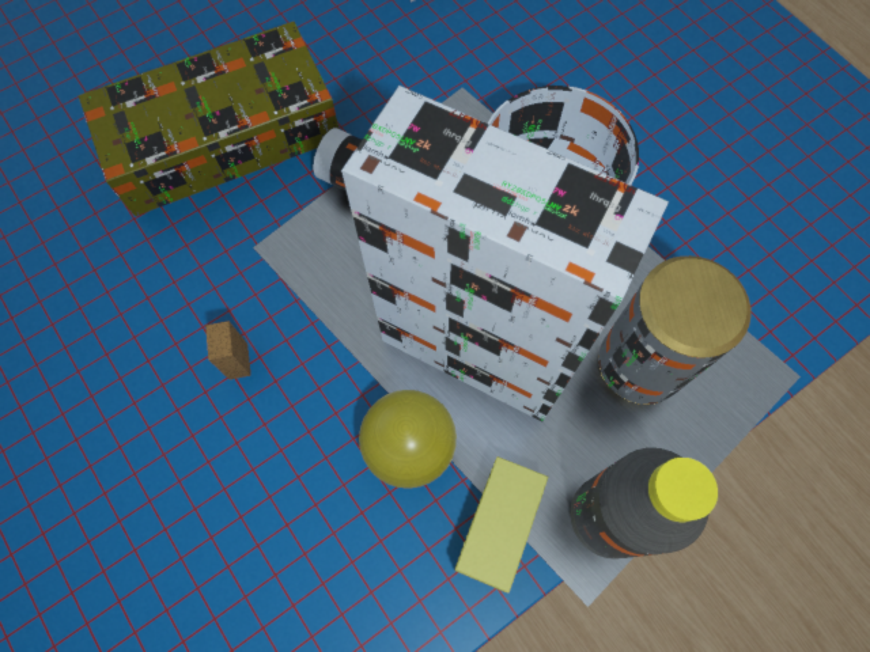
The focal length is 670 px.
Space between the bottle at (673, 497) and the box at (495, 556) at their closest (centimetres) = 2.4 cm
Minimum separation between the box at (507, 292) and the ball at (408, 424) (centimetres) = 2.9 cm
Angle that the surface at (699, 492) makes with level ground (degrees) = 0°
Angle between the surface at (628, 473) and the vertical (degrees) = 27°
